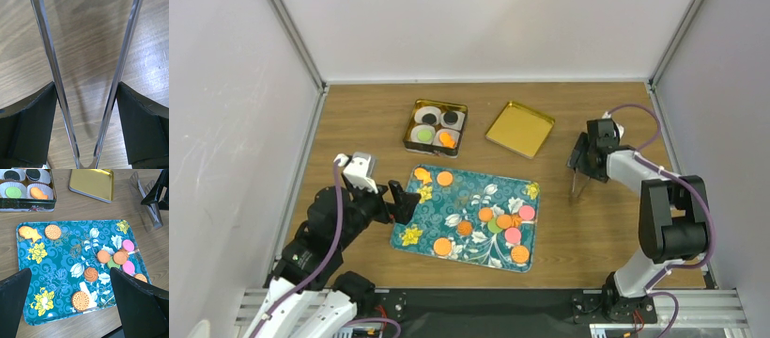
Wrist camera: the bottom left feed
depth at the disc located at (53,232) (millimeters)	402
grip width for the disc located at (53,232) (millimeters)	48
